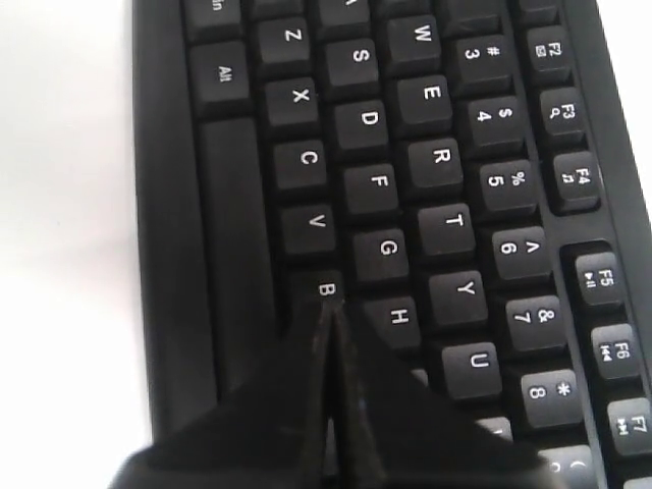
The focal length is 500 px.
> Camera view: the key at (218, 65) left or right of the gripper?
left
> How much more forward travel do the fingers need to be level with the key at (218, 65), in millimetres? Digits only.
52
